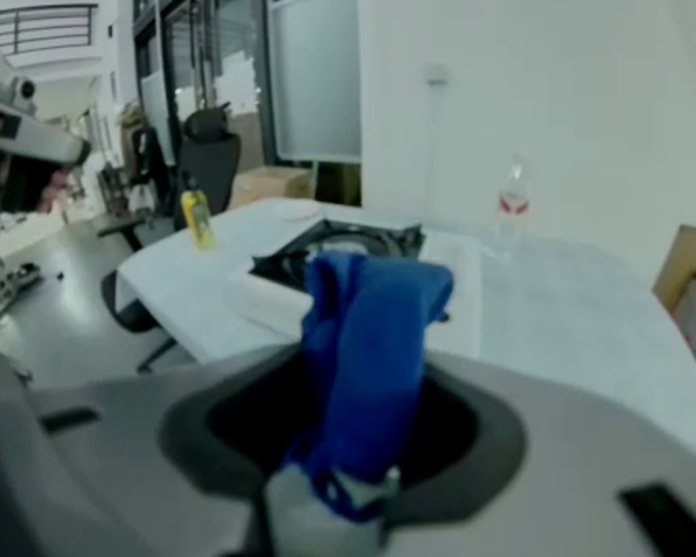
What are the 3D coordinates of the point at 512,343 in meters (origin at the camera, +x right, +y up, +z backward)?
(0.226, -0.099, -0.317)

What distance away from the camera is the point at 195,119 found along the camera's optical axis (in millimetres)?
876

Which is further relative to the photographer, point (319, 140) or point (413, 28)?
point (319, 140)

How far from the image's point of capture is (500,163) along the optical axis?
0.93m

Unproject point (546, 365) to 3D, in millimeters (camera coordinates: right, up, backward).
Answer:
(255, -125, -279)

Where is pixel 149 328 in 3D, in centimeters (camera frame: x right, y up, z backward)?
(-66.1, -20.0, -71.9)

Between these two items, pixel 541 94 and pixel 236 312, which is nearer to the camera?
pixel 236 312

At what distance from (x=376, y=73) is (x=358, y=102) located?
0.47 metres

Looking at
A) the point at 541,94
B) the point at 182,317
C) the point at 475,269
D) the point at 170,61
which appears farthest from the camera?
the point at 170,61

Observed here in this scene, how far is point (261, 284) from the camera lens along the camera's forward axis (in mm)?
319

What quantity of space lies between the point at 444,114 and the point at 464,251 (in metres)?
0.92

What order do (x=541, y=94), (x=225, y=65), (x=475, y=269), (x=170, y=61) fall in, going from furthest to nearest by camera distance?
(x=170, y=61) > (x=225, y=65) > (x=541, y=94) > (x=475, y=269)

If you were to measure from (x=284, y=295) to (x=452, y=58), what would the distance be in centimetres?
118.4

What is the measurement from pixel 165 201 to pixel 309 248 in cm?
351.4

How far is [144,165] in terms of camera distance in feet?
6.67

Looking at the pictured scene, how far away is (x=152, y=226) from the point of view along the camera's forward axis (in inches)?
100.43

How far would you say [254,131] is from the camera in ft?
5.91

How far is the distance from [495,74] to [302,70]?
4.411ft

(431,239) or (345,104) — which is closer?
(431,239)

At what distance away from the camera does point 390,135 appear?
3.566 feet

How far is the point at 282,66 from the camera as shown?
1.41 meters

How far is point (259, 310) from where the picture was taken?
34.0 centimetres

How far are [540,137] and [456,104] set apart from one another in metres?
0.40
